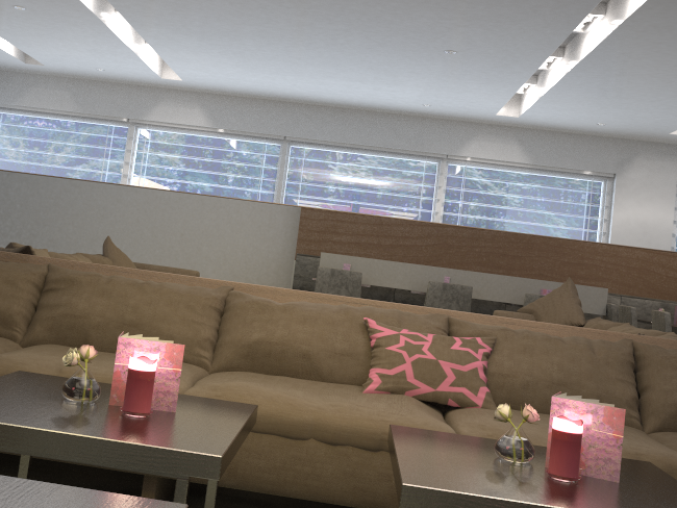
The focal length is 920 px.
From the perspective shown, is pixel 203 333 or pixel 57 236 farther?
pixel 57 236

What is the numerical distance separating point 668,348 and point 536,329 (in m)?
0.47

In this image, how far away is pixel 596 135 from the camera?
9981mm

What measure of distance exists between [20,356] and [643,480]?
179 centimetres

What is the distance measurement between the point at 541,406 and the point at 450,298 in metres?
0.56

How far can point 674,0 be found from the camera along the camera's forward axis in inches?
205

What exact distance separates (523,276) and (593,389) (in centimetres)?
54

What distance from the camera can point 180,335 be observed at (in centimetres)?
321

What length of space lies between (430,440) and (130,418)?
0.73 m

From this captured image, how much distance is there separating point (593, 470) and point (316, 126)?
8.17 m

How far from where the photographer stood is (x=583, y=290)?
3534 mm

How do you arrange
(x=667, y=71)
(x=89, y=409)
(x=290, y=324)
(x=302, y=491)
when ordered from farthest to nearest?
1. (x=667, y=71)
2. (x=290, y=324)
3. (x=302, y=491)
4. (x=89, y=409)

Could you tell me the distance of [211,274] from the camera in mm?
3562

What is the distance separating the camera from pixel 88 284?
3.28 m

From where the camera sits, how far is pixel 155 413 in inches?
84.2

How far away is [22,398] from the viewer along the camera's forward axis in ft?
6.88

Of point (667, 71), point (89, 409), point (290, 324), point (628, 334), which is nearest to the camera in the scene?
point (89, 409)

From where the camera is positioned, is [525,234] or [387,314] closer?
[387,314]

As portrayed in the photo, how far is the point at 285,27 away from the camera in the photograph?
22.1 ft

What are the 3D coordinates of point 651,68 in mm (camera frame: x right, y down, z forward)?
(2278, -1360, 6793)

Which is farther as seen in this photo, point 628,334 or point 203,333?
point 628,334

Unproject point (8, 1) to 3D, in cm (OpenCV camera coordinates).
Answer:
(-256, -196, 686)

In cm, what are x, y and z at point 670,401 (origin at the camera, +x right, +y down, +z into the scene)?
(109, 48, 317)
